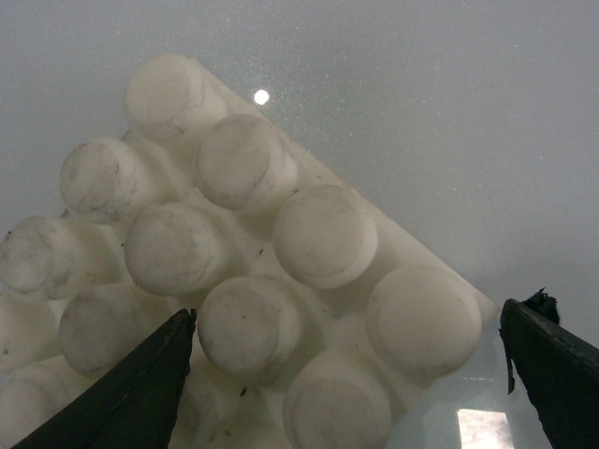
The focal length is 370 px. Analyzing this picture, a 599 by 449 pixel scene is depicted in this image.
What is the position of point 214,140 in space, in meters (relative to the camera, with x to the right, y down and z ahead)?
(-0.023, -0.024, 0.102)

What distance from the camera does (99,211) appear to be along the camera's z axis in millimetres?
111

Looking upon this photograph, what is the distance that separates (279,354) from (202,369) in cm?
2.3

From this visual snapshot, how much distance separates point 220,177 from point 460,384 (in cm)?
9.3

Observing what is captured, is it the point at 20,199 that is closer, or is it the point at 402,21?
the point at 402,21

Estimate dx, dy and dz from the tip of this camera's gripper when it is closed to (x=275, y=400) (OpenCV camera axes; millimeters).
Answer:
(-15, 26, 4)

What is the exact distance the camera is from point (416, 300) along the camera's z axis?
0.278ft

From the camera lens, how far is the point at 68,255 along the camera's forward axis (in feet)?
0.370

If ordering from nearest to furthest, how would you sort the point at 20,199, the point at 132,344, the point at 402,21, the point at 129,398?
the point at 129,398 → the point at 132,344 → the point at 402,21 → the point at 20,199

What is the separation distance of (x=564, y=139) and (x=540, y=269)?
0.041 m

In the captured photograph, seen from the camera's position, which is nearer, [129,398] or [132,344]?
[129,398]

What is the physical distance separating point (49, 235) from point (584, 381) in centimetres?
14.1

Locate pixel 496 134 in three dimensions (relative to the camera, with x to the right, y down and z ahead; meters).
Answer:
(0.062, -0.030, 0.117)

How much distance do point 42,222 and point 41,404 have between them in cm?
5.4

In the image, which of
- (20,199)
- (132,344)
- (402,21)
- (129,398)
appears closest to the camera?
(129,398)

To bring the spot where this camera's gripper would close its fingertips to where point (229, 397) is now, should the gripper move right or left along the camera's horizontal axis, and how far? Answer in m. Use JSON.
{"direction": "left", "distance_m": 0.027}

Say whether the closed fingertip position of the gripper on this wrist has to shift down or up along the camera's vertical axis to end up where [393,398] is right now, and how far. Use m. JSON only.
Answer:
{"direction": "down", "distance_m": 0.020}

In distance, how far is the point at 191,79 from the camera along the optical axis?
0.108m

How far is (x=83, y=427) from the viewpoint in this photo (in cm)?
6.1

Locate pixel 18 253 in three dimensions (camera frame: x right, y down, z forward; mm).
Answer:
(-87, 8, 114)

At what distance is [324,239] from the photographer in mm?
91

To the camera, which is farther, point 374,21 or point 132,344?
point 374,21

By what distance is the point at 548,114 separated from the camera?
0.115 meters

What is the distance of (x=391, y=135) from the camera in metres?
0.125

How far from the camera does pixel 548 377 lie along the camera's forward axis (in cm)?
8.2

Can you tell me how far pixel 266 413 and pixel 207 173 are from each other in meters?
0.069

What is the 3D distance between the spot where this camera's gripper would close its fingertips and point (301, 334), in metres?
0.010
